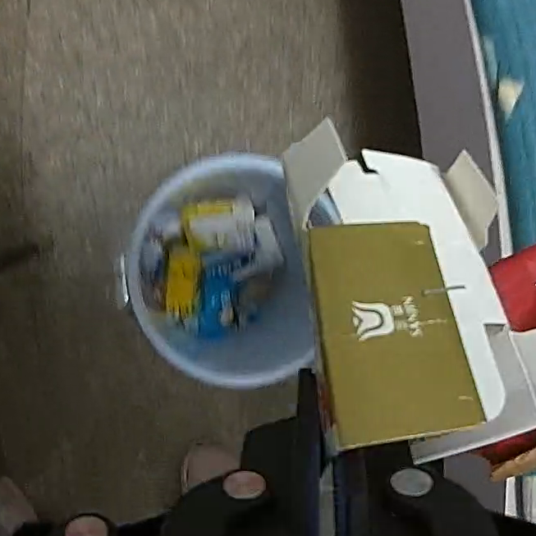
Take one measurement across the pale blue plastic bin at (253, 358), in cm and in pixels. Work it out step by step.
Actual size ≈ 24.2 cm
Opposite edges: (192, 164), (237, 389)
Size in the image = √((237 - 192)² + (389 - 164)²) = 229 px
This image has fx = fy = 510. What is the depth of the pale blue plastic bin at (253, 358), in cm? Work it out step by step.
Depth = focal length · actual size / size in the image = 510 · 24.2 / 229 = 53.9 cm
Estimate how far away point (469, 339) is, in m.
0.107
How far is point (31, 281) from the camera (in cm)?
67.8
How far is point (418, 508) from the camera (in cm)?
7.4
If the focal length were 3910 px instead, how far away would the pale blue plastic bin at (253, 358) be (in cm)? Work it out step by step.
Depth = focal length · actual size / size in the image = 3910 · 24.2 / 229 = 413.2 cm
